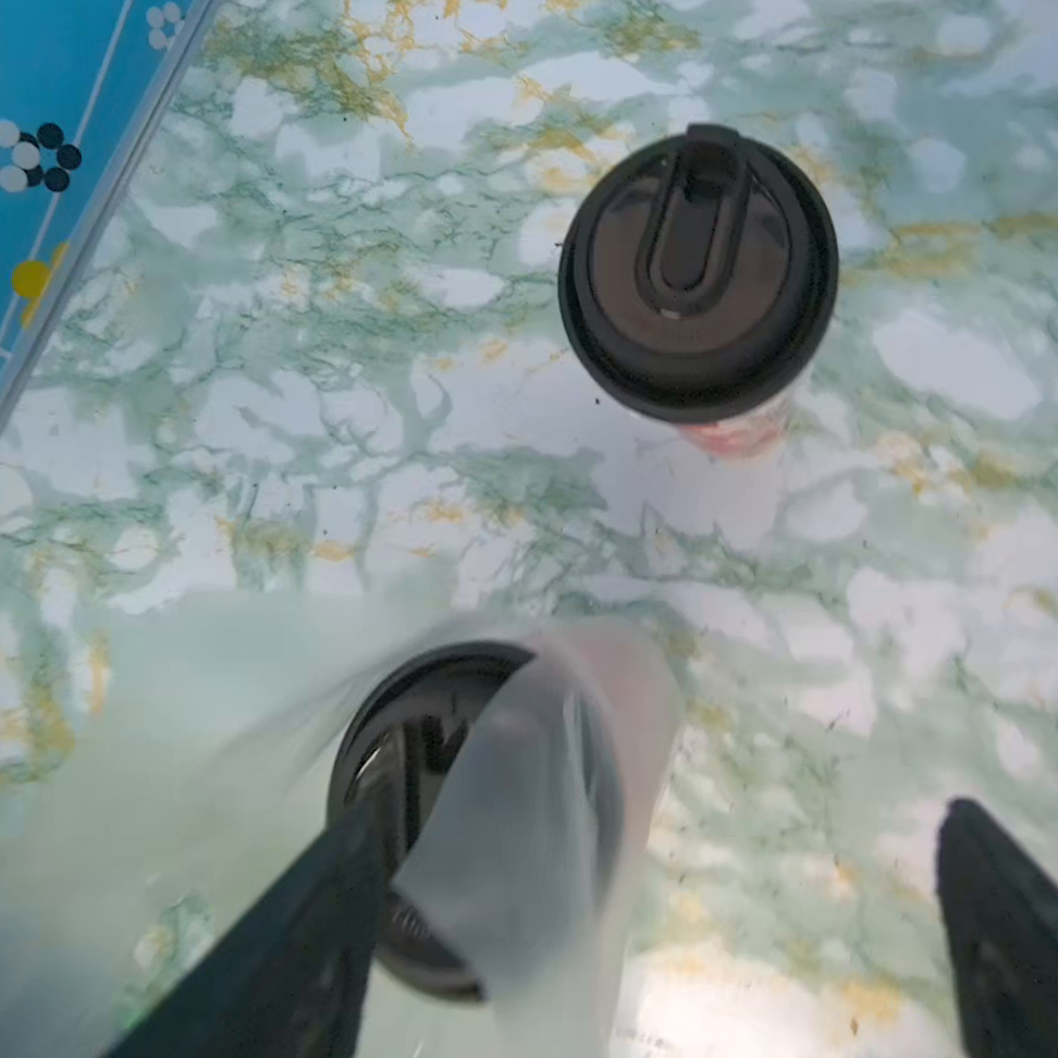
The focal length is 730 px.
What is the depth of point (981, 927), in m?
0.083
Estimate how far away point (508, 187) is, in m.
0.441
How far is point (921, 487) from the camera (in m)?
0.363
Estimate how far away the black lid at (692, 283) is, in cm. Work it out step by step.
Real size ≈ 8.5 cm
Opposite edges: (597, 379), (802, 174)
Size in the image = √((802 - 597)² + (379 - 174)²) = 290 px
Distance = focal length · real size / size in the image = 730 · 8.5 / 290 = 21.4 cm
